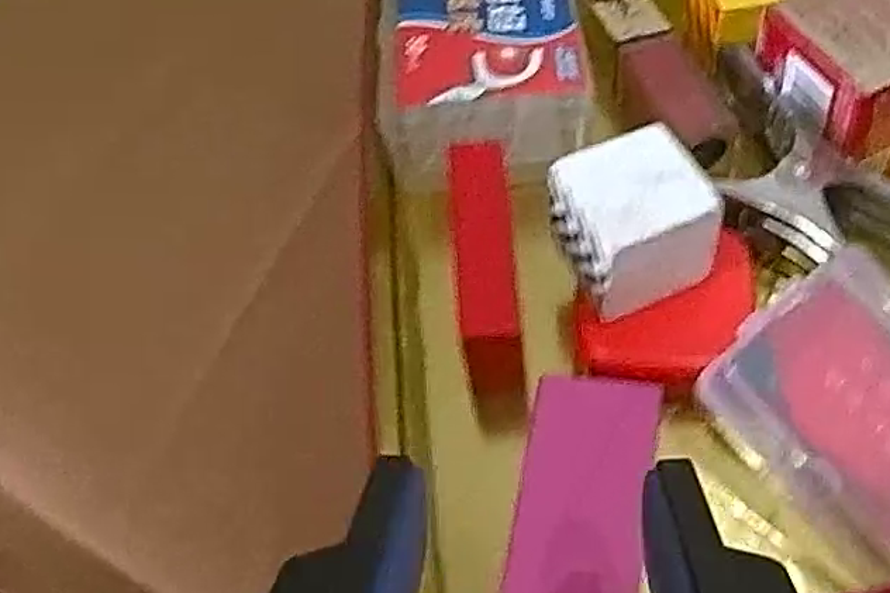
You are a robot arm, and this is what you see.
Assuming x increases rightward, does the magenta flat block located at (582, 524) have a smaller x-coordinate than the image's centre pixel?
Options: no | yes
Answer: no
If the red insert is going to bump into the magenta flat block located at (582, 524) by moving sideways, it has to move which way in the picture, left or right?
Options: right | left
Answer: left
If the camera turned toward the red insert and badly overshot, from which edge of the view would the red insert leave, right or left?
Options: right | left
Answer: left
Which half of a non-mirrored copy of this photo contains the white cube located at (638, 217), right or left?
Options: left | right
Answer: right
